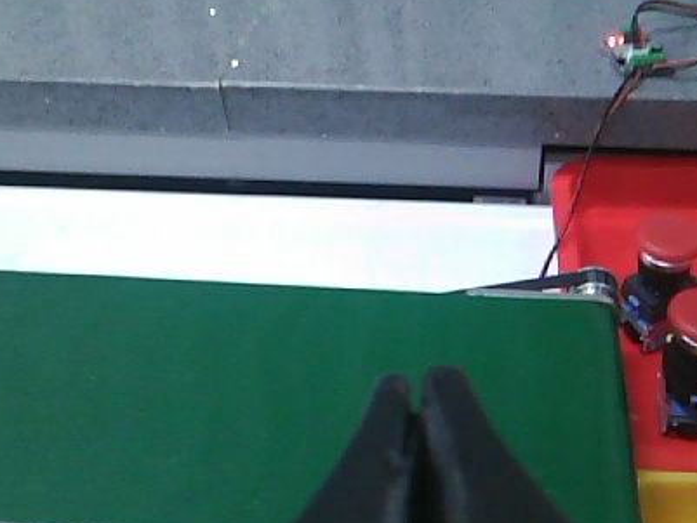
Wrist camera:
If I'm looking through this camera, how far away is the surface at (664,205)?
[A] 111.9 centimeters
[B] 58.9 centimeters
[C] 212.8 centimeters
B

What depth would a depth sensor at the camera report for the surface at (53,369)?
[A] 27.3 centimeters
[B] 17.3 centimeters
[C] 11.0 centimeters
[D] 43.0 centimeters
D

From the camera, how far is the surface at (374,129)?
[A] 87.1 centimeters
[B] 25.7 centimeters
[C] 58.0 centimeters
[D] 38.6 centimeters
C

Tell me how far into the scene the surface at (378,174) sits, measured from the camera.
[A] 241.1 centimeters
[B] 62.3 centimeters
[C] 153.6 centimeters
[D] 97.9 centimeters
B

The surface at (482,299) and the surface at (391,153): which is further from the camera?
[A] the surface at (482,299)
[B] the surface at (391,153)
B

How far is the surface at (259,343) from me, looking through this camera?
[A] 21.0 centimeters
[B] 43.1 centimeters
B

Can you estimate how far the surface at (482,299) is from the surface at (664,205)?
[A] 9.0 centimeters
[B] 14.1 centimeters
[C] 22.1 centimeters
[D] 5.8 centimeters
C

